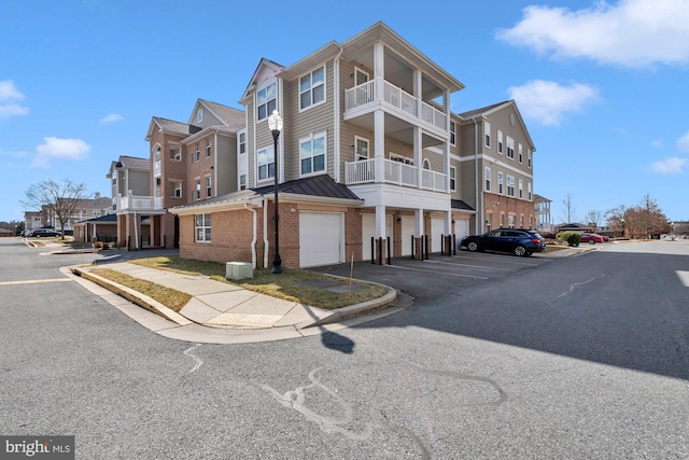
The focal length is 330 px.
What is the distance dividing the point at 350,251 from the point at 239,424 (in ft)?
39.3

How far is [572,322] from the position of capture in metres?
6.04

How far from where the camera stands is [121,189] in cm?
3650

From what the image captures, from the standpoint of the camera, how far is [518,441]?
106 inches

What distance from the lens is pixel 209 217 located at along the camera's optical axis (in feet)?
52.8

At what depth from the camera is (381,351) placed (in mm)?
4699

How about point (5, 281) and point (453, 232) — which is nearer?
point (5, 281)

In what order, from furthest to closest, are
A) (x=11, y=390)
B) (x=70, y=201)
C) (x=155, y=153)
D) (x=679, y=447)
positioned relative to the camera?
(x=70, y=201), (x=155, y=153), (x=11, y=390), (x=679, y=447)

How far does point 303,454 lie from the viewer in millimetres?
2566

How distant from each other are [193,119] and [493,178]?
27.7 meters

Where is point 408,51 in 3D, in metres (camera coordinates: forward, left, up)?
(15.37, -2.96, 8.27)

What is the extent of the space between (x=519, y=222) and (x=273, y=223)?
27.3m

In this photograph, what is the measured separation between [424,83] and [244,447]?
19950mm

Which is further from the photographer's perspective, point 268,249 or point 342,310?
point 268,249

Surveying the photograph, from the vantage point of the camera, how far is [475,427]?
289 centimetres

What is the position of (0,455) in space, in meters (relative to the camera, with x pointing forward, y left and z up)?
(2.64, 2.73, -1.79)

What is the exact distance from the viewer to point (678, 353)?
4.52 meters

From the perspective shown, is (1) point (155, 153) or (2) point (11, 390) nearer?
(2) point (11, 390)

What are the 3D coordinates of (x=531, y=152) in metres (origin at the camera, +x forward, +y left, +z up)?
(34.91, -19.63, 8.15)

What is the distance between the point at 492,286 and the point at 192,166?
2640cm

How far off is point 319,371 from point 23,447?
2694mm

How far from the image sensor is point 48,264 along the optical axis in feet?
54.3

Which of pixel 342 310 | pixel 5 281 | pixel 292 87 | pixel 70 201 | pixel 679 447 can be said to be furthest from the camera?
pixel 70 201
